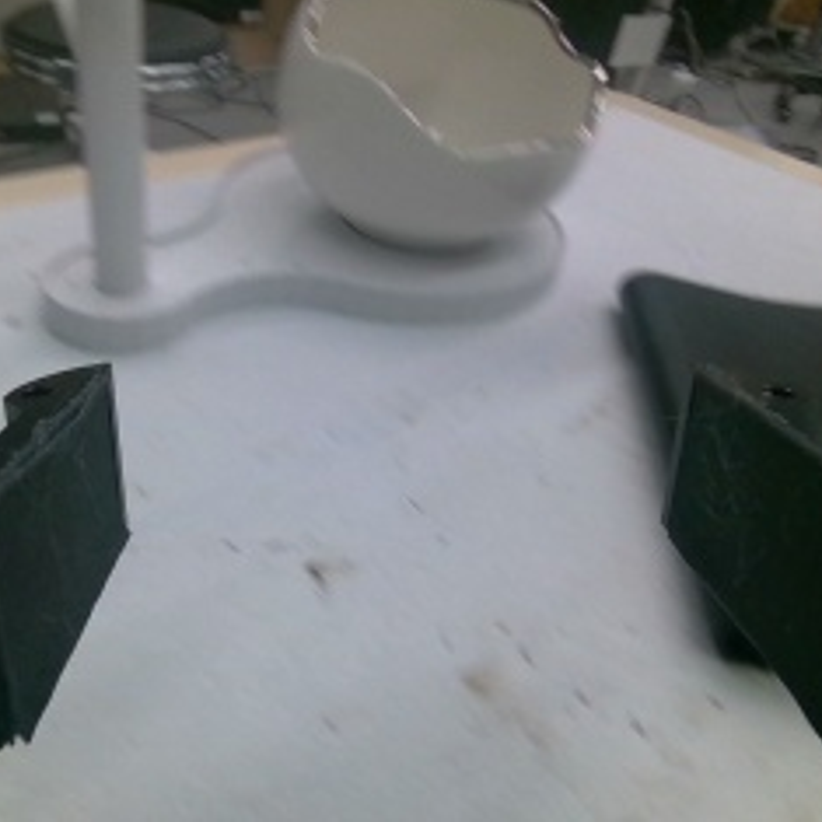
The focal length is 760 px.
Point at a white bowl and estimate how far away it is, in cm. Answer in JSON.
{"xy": [438, 92], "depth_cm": 37.4}
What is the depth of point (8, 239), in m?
0.331
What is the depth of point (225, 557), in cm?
21.0
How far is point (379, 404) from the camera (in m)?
0.271
